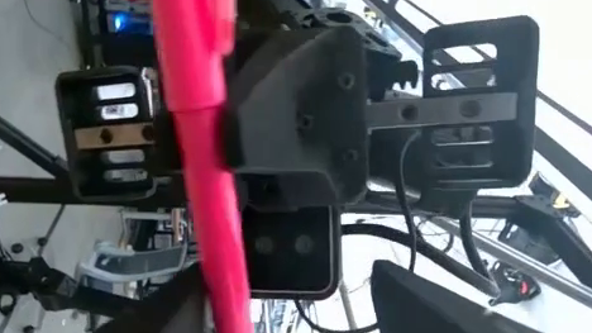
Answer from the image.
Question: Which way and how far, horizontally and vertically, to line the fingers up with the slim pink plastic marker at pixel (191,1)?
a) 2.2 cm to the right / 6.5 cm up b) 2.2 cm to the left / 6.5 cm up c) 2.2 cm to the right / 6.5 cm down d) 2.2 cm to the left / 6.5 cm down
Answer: b

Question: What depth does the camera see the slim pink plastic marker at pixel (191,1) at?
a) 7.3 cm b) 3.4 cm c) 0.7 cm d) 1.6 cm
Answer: a

